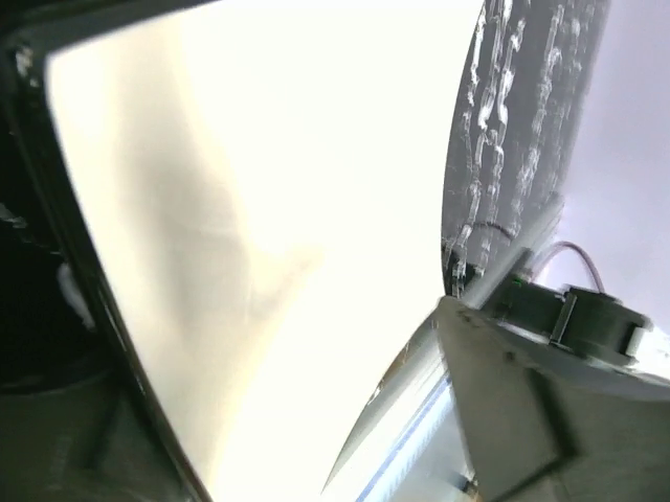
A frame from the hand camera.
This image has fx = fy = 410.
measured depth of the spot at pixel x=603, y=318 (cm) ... 46
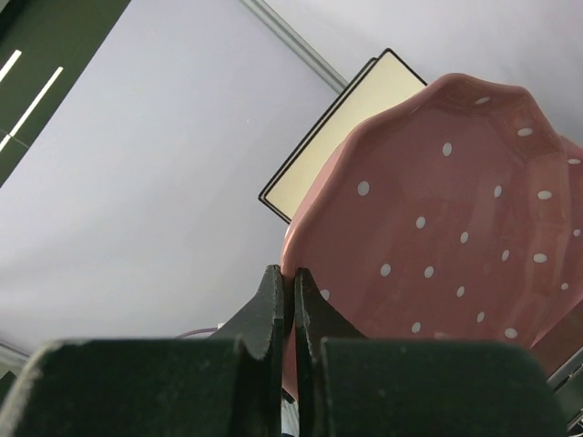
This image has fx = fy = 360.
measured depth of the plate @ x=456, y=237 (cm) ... 18
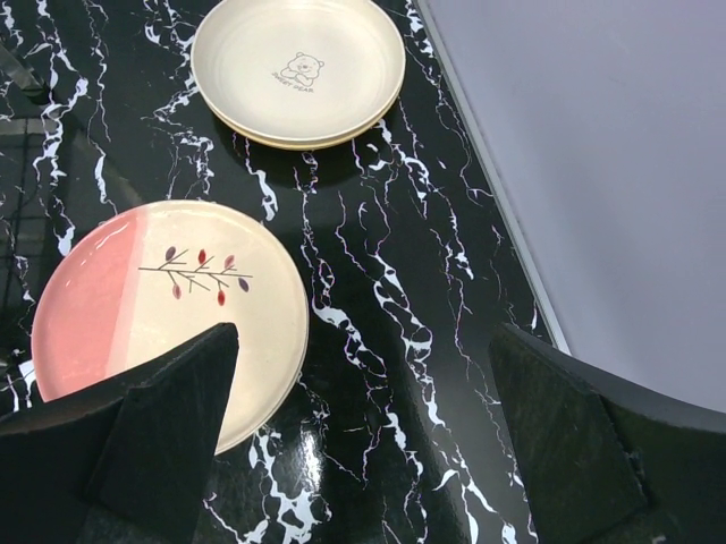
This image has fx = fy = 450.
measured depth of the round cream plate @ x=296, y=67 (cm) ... 44
